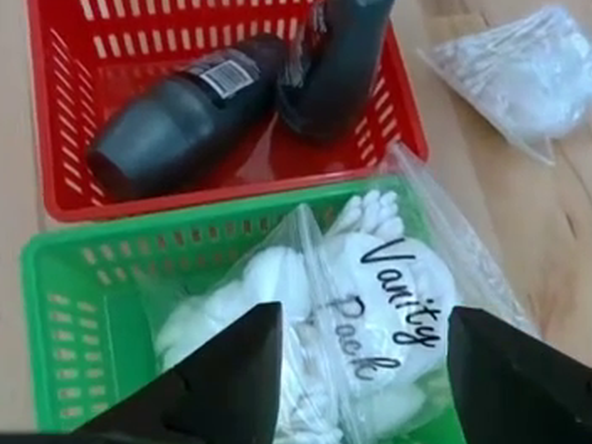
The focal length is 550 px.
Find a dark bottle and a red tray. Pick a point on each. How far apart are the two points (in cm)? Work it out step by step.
Dark bottle: at (325, 83), depth ≈ 22.0 cm
Red tray: at (128, 19), depth ≈ 25.8 cm
Difference across the image ≈ 10.1 cm
Depth difference = 25.8 - 22.0 = 3.8 cm
Total distance = sqrt(difference across the image^2 + depth difference^2) = sqrt(10.1^2 + 3.8^2) = 10.8 cm
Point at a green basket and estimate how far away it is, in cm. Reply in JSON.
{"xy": [89, 330], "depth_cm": 22.8}
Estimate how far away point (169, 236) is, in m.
0.22
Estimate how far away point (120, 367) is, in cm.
23.9
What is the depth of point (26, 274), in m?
0.19
